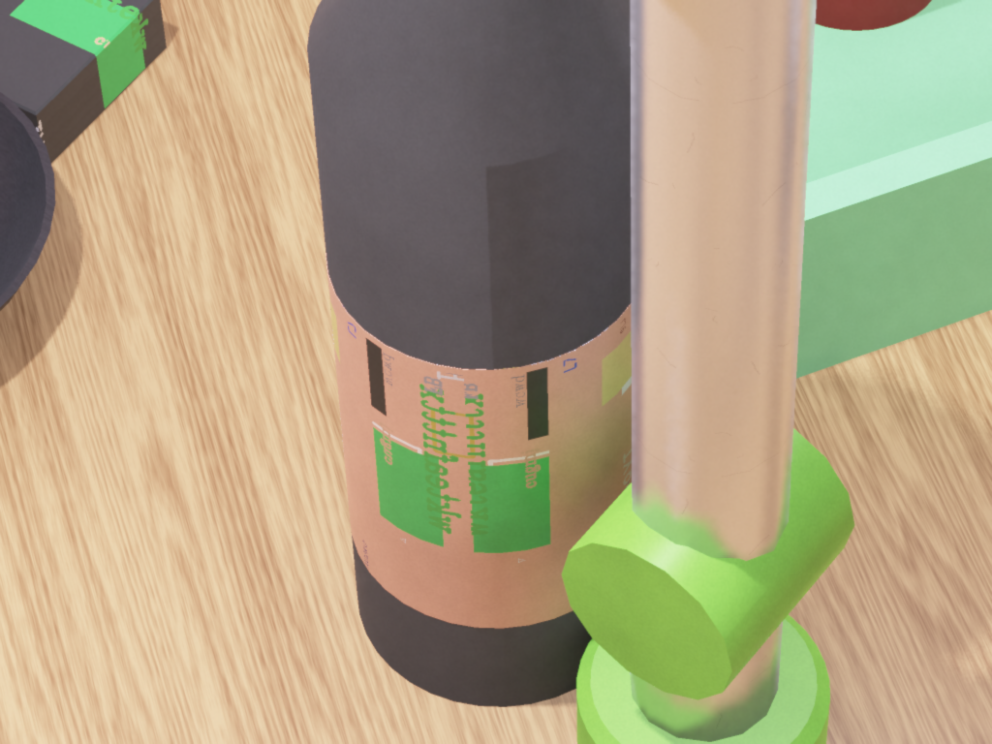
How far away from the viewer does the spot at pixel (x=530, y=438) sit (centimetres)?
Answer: Roughly 91.2 centimetres
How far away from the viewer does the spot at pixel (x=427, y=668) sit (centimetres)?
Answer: Roughly 100.0 centimetres
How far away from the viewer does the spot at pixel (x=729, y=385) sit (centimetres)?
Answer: Roughly 83.7 centimetres
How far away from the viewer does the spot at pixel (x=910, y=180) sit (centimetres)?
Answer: Roughly 103.9 centimetres
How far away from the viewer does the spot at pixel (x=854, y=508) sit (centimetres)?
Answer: Roughly 105.1 centimetres
